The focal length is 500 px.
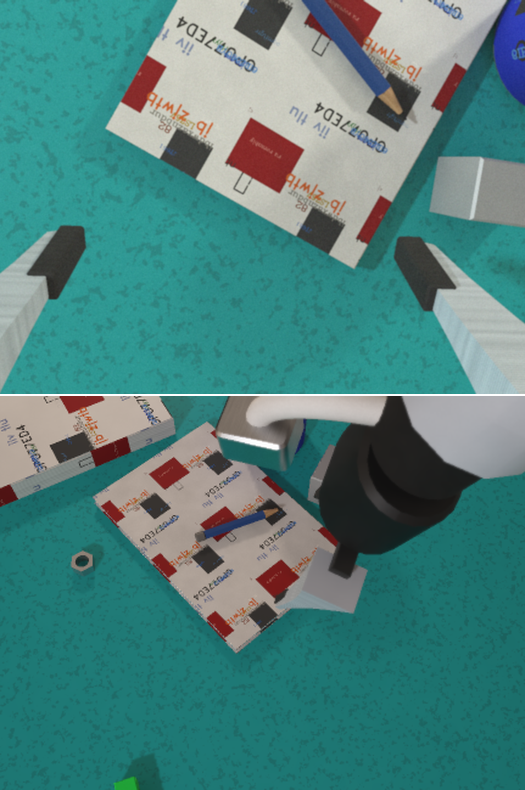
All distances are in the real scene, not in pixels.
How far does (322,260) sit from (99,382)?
5.25 inches

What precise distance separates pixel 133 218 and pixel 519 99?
21.6cm

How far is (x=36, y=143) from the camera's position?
23.7cm

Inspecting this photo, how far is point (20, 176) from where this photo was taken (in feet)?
0.777

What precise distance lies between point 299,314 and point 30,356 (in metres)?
0.141

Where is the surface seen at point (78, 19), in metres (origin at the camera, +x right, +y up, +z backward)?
(-0.089, 0.086, -0.237)

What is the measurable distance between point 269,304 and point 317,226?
0.050 meters

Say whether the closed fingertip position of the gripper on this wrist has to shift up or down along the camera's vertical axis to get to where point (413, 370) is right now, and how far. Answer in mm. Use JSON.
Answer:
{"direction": "down", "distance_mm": 87}

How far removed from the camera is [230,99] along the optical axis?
0.245 meters

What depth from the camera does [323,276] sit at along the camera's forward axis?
27.3cm

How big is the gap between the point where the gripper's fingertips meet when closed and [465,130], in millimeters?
198

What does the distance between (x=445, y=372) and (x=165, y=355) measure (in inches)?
6.32

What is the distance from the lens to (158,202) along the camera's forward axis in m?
0.252

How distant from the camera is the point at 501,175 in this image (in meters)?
0.246

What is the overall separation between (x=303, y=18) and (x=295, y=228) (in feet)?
0.344

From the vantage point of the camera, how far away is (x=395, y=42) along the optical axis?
26.0 cm

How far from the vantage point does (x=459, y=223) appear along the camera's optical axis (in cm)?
28.7

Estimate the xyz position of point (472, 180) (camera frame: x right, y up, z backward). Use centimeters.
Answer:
(10.1, 0.8, -24.8)

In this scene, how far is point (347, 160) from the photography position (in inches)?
10.23

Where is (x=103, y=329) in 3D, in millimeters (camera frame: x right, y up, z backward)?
(-82, -68, -252)
